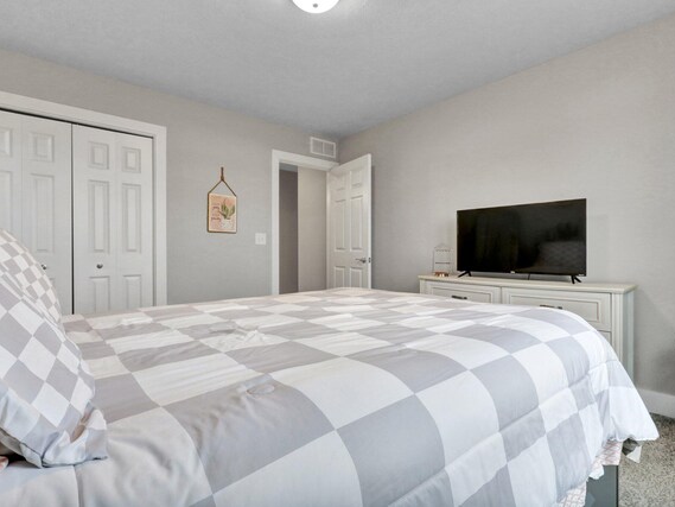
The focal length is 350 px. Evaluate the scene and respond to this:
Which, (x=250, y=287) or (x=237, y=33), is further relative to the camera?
(x=250, y=287)

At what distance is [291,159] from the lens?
13.6ft

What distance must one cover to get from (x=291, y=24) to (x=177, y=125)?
5.26 ft

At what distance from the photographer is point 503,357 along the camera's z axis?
97cm

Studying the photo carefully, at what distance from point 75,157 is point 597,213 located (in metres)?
4.06

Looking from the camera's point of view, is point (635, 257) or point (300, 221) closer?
point (635, 257)

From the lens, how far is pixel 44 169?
2.63 metres

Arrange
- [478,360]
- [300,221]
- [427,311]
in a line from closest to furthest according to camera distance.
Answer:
[478,360] < [427,311] < [300,221]

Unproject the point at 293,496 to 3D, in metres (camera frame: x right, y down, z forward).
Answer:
(-0.07, 0.37, 0.54)

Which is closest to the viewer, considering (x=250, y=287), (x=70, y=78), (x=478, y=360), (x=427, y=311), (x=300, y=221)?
(x=478, y=360)

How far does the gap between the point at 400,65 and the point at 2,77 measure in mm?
2979

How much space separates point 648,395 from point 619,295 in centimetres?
82

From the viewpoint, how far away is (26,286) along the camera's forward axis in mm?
934

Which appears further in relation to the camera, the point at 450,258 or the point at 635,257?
the point at 450,258

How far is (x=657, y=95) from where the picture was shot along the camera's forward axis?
2411 mm

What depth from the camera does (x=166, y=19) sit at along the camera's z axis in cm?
220

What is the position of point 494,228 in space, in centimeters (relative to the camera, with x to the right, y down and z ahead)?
(133, -21, 305)

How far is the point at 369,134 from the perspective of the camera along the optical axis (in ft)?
14.1

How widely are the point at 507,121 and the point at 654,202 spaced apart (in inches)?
48.8

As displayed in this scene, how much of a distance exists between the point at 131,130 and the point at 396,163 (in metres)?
2.68

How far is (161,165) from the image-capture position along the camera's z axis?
316cm

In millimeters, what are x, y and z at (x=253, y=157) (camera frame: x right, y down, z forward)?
(-936, -1061, 3831)

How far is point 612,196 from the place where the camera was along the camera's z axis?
102 inches
